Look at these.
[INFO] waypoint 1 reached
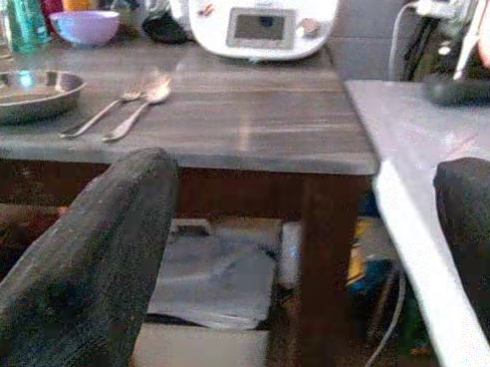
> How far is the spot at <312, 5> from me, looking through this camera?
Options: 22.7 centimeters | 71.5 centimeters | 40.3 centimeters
71.5 centimeters
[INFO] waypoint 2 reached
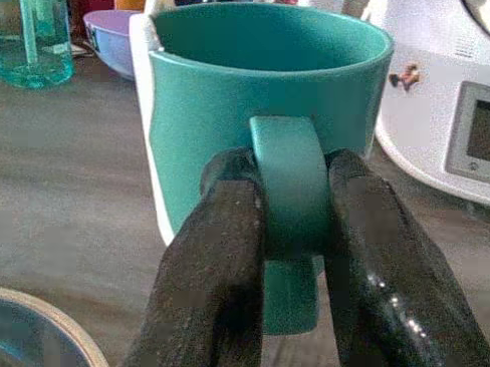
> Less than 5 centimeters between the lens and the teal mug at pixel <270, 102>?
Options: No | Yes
No
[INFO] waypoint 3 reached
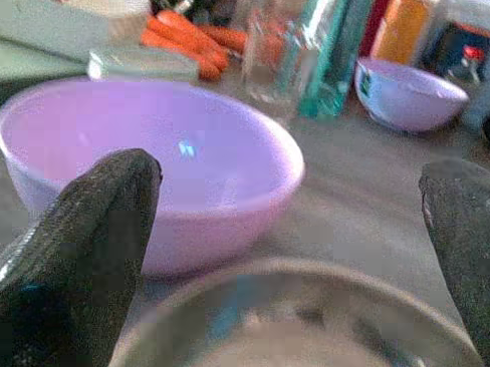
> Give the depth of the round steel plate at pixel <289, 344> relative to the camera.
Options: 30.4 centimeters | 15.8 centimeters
15.8 centimeters
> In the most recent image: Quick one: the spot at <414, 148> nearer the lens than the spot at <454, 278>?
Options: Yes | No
No
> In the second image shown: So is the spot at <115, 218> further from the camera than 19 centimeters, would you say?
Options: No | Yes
Yes
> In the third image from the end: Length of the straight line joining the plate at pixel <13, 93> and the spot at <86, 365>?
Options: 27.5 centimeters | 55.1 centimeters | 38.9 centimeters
55.1 centimeters
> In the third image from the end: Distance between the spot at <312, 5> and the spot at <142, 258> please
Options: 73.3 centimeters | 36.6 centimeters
73.3 centimeters
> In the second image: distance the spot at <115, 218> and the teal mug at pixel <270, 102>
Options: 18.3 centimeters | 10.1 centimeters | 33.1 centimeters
18.3 centimeters
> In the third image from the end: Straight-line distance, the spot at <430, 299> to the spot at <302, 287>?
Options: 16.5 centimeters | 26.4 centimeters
26.4 centimeters
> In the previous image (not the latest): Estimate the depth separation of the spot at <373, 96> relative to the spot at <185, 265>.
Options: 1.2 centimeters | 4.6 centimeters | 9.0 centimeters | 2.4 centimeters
4.6 centimeters
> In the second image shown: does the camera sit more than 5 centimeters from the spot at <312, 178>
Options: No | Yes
Yes
